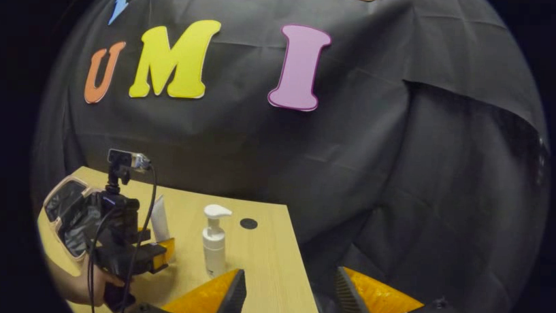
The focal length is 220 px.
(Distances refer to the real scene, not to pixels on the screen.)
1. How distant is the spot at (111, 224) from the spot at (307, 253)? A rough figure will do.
91 cm.
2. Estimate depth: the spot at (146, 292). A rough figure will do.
32 cm.
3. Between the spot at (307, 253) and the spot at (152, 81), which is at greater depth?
The spot at (307, 253).
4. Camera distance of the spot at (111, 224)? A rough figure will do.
26 cm.
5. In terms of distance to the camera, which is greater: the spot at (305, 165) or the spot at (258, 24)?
The spot at (305, 165).
